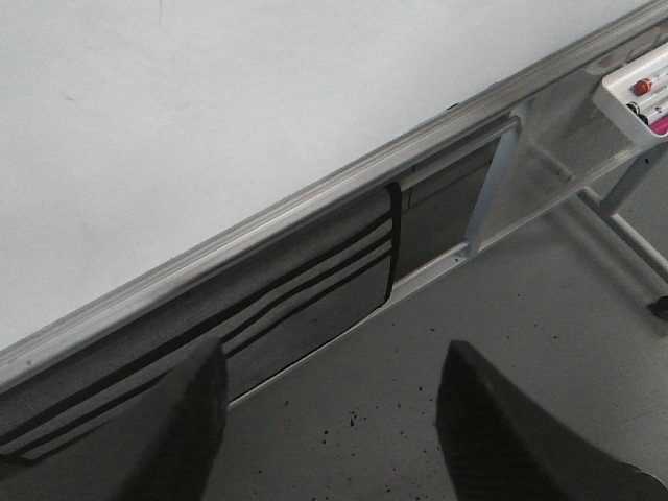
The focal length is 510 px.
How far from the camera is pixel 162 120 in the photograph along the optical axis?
0.884 ft

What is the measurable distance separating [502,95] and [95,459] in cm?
34.6

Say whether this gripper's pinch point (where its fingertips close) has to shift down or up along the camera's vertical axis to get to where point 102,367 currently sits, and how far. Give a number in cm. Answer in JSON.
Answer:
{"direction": "down", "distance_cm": 7.4}

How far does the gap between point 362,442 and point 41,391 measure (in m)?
0.747

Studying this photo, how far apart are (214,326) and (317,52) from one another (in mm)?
257

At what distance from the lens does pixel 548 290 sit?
1.143 metres

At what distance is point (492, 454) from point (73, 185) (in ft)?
0.800

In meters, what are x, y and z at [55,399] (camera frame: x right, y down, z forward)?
(-0.214, 0.131, 0.400)

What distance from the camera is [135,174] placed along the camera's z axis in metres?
0.274

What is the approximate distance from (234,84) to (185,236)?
0.302 ft

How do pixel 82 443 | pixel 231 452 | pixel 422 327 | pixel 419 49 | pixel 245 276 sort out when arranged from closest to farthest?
pixel 82 443 < pixel 419 49 < pixel 245 276 < pixel 231 452 < pixel 422 327

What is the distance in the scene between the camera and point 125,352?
1.327ft

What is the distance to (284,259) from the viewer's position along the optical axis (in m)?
0.433

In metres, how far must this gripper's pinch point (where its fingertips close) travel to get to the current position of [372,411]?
0.985

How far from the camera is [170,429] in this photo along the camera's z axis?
0.252ft

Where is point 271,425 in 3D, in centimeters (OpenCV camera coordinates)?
(-12.6, 39.3, 103.8)

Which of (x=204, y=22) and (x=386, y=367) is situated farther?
(x=386, y=367)

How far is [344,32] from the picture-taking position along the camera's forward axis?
29.4 centimetres

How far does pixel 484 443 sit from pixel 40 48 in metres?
0.243

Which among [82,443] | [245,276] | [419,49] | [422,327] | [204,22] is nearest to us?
[82,443]

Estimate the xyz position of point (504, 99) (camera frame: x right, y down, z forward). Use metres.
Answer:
(0.117, -0.090, 0.357)

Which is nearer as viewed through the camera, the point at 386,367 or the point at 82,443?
the point at 82,443

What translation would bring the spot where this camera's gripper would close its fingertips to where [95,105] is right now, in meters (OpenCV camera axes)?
(-0.115, -0.093, 0.135)

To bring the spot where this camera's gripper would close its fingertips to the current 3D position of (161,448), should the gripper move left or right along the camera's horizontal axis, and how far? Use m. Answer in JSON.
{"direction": "left", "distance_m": 0.024}

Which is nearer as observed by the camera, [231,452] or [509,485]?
[509,485]

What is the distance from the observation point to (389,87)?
0.320m

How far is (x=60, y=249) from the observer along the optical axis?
0.273 m
